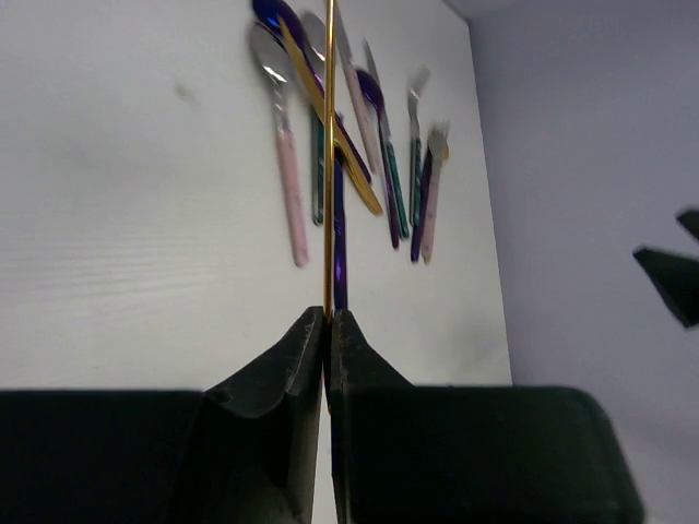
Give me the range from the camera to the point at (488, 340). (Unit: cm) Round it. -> 72cm
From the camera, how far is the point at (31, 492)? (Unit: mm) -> 29mm
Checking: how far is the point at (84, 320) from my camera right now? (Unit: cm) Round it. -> 23cm
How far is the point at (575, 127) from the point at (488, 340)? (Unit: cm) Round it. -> 40cm
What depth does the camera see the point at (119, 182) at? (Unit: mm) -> 254mm
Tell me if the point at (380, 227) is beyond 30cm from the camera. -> Yes
